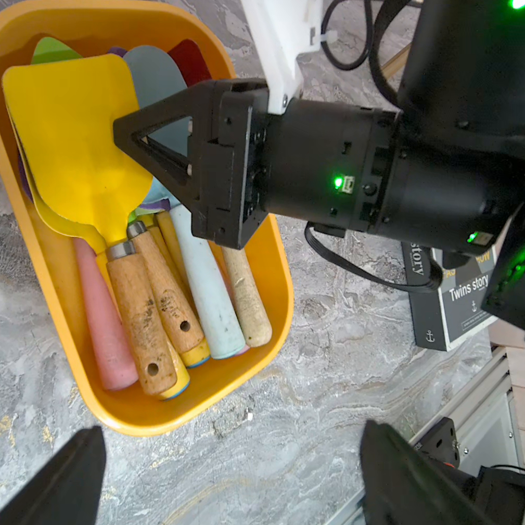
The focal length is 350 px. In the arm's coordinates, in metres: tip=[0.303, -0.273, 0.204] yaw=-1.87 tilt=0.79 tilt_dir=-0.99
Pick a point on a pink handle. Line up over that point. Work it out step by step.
Pink handle: at (115, 364)
Where the gripper would land: (101, 348)
Gap right in the image ≈ 0.009 m
Gap up in the image ≈ -0.009 m
Image right, in the arm's axes = (cos(yaw), sin(yaw)) = (cos(-1.87), sin(-1.87)) = (-0.295, -0.956)
Image up, in the arm's axes = (-sin(yaw), cos(yaw)) = (0.956, -0.295)
Move = gap right × image right + gap up × image up = 0.009 × (-0.295, -0.956) + (-0.009) × (0.956, -0.295) = (-0.011, -0.006) m
Goal = tip + move = (0.303, -0.273) + (-0.011, -0.006) = (0.292, -0.279) m
Distance to move = √((-0.011)² + (-0.006)²) = 0.013 m
Lined up to begin with (within 0.02 m)? 0.013 < 0.02, so yes
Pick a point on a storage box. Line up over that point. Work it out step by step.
Storage box: at (94, 26)
Where the gripper would land: (101, 348)
Gap right in the image ≈ -0.018 m
Gap up in the image ≈ 0.180 m
Image right, in the arm's axes = (cos(yaw), sin(yaw)) = (cos(-1.87), sin(-1.87)) = (-0.295, -0.956)
Image up, in the arm's axes = (-sin(yaw), cos(yaw)) = (0.956, -0.295)
Move = gap right × image right + gap up × image up = -0.018 × (-0.295, -0.956) + 0.180 × (0.956, -0.295) = (0.177, -0.036) m
Goal = tip + move = (0.303, -0.273) + (0.177, -0.036) = (0.480, -0.309) m
Distance to move = √(0.177² + (-0.036)²) = 0.181 m
Lined up to begin with (within 0.02 m)? 0.181 ≥ 0.02, so no
